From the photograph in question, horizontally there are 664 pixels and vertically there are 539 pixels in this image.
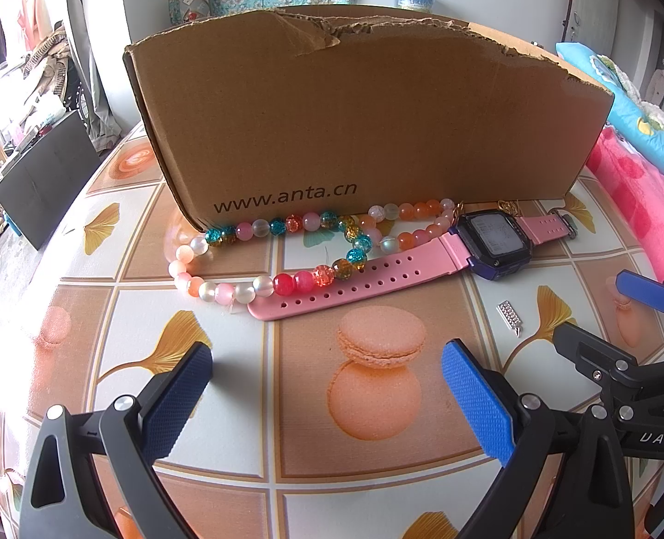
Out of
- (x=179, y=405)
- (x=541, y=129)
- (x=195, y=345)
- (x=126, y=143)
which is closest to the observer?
(x=179, y=405)

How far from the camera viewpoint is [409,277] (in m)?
0.138

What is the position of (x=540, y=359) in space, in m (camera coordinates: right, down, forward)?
(0.108, 0.046, 0.111)

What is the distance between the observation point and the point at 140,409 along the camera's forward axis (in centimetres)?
6.2

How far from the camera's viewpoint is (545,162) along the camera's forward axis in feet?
0.478

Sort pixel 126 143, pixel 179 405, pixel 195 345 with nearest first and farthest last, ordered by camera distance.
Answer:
pixel 179 405
pixel 195 345
pixel 126 143

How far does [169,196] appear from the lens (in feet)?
0.614

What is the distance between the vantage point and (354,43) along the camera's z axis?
0.276ft

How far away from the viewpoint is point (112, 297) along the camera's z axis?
5.33 inches

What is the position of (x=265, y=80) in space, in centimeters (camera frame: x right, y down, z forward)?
(-2.6, -7.6, 9.3)

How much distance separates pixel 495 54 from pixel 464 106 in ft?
0.112

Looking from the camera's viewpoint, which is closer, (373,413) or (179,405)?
(179,405)

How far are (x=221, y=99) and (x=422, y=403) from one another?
0.154 metres

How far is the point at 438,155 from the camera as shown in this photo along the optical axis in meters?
0.135

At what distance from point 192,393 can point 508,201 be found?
22.3 cm

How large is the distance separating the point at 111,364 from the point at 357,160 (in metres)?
0.171

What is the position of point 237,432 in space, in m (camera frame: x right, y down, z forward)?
(-0.039, 0.068, 0.099)

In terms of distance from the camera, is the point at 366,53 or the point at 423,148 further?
the point at 423,148

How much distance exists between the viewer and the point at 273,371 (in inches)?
4.53

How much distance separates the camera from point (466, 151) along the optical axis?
0.134 m

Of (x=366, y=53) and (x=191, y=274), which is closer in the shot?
(x=366, y=53)

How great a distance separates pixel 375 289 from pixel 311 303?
0.031 m

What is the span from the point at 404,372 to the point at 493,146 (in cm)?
13.1
